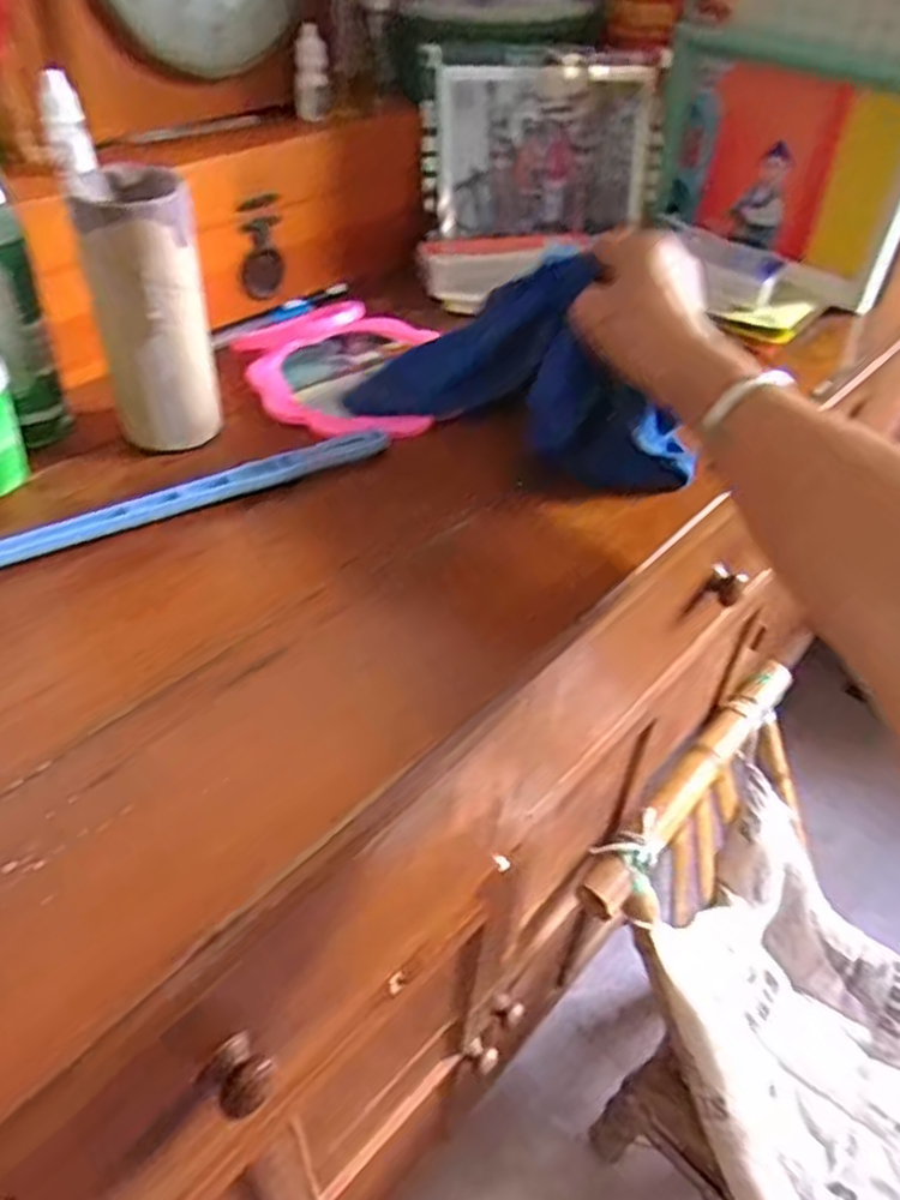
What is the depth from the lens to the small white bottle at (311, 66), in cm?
58.0
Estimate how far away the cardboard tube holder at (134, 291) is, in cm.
47.5
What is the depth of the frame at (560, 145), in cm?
66.4
